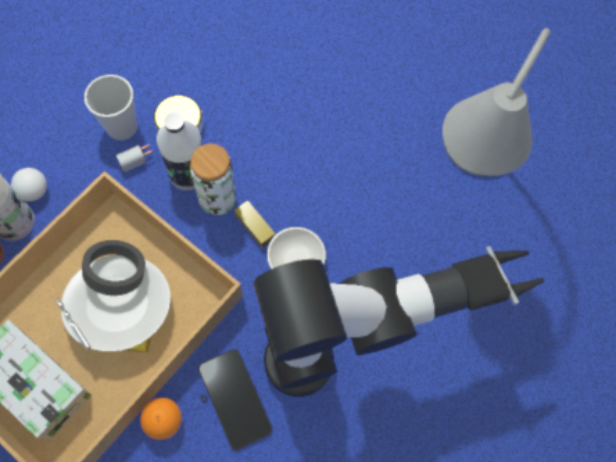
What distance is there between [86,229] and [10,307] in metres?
0.176

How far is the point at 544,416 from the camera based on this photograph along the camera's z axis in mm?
1112

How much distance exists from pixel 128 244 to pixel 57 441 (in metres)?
0.322

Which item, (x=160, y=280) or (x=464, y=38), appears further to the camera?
(x=464, y=38)

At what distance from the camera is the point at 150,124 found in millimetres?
1264

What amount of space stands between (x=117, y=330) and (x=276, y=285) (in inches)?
16.99

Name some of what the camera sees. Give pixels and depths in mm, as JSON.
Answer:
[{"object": "bowl", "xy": [294, 247], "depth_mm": 1188}, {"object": "cup", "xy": [113, 100], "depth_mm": 1228}, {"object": "plug", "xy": [132, 157], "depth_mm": 1201}]

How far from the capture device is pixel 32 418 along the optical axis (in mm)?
1013

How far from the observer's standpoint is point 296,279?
2.491ft

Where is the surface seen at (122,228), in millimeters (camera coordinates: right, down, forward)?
(-318, -5, 1188)

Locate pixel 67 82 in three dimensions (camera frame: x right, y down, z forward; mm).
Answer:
(-449, -277, 1287)

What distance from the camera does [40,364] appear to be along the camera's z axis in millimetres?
1042

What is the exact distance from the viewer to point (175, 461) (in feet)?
3.492

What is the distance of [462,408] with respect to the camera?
3.644 ft

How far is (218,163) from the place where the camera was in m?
1.074

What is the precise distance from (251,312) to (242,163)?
0.275 m
